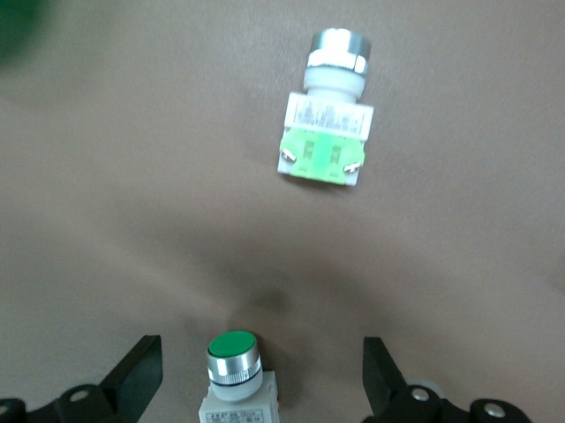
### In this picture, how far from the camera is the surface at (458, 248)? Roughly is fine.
0.18 m

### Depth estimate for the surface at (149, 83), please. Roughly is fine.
0.17 m

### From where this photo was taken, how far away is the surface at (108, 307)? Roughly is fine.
0.19 m

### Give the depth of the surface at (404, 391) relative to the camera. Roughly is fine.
0.11 m

